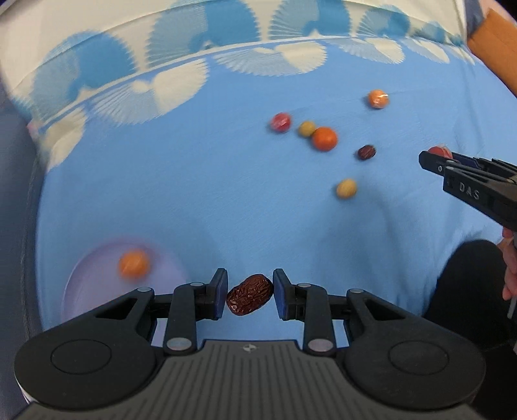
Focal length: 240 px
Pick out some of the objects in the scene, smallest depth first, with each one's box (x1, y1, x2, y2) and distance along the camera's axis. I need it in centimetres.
- orange wrapped candy: [118, 249, 151, 280], 25.7 cm
- light purple plate: [61, 239, 187, 322], 26.7 cm
- yellow-brown round fruit: [336, 179, 357, 199], 29.3 cm
- orange wrapped candy: [312, 127, 338, 152], 32.5 cm
- yellow-brown round fruit: [298, 121, 317, 138], 34.4 cm
- orange wrapped candy: [368, 89, 389, 109], 36.5 cm

